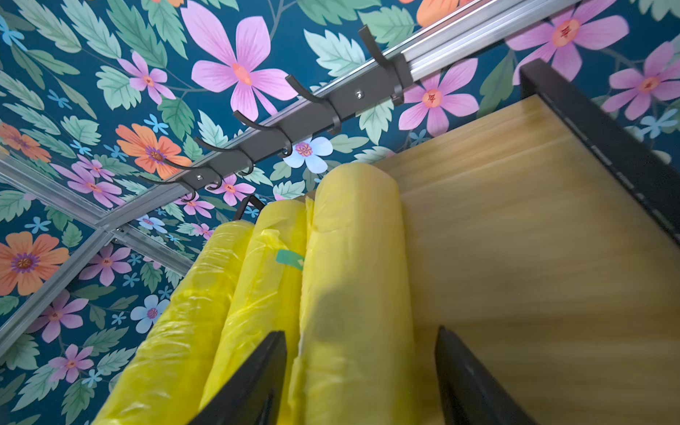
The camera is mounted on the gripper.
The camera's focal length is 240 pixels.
[INFO] the spot at (420, 218) depth from viewpoint (meters): 0.164
[INFO] depth at the spot at (273, 400) (meters): 0.086
[INFO] camera depth of the spot at (422, 410) (meters): 0.100
[INFO] the spot at (420, 218)–the spot at (422, 410) distance (meters): 0.098
[INFO] the spot at (354, 129) distance to camera (meters): 0.326
[INFO] camera proximity the spot at (67, 107) vs the spot at (76, 155): spot at (67, 107)
[INFO] the spot at (237, 126) z distance from camera (meters): 0.355
